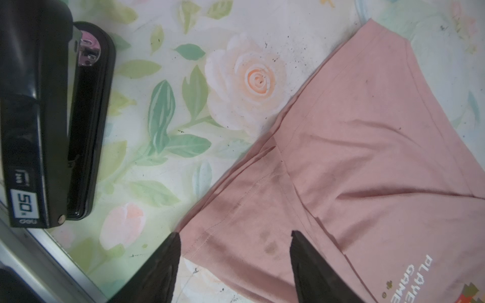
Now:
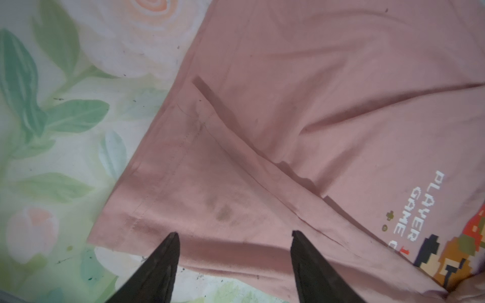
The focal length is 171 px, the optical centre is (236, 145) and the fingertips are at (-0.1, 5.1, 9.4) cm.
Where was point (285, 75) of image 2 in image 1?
[331, 154]
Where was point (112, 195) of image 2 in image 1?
[199, 211]
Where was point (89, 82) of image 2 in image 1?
[204, 125]
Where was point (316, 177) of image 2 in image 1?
[339, 236]
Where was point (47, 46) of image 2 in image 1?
[186, 96]
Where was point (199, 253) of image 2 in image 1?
[248, 276]
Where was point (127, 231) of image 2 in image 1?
[200, 243]
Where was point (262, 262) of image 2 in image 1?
[292, 300]
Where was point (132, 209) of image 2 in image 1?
[209, 226]
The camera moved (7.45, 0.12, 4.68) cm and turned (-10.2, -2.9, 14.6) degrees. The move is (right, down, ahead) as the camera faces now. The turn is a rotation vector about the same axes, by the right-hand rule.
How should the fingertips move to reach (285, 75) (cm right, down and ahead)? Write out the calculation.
Match in image 1: (331, 154)
Lens distortion: small
Without the rotation = (331, 154) rotated by (10.2, 2.9, -14.6) degrees = (340, 97)
Parallax in x = 340 − 285 = 55 px
Pixels from centre = 340 − 236 = 104 px
Depth = (focal length × move right − pixels from centre × move ahead) / parallax = (171 × 7.45 − 104 × 4.68) / 55 = (1273.95 − 486.72) / 55 = 787.23 / 55 = 14.3 cm
Right of the camera ≈ 4.1 cm
Down from the camera ≈ -5.5 cm
From the fingertips = (right, down, depth) − fingertips = (4.1, -5.5, 14.3) − (-0.1, 5.1, 9.4) = (4.2, -10.6, 4.9) cm
If I closed now, would that point be between the fingertips? no
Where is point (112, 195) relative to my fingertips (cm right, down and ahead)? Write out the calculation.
Match in image 1: (199, 211)
Lens distortion: small
Without the rotation = (199, 211) rotated by (10.2, 2.9, -14.6) degrees = (223, 183)
Parallax in x = 223 − 112 = 111 px
Pixels from centre = 223 − 236 = -13 px
Depth = (focal length × move right − pixels from centre × move ahead) / parallax = (171 × 7.45 − (-13) × 4.68) / 111 = (1273.95 − (-60.84)) / 111 = 1334.79 / 111 = 12.0 cm
Right of the camera ≈ -8.7 cm
Down from the camera ≈ 3.3 cm
From the fingertips = (right, down, depth) − fingertips = (-8.7, 3.3, 12.0) − (-0.1, 5.1, 9.4) = (-8.6, -1.8, 2.6) cm
If I closed now, would that point be between the fingertips? no
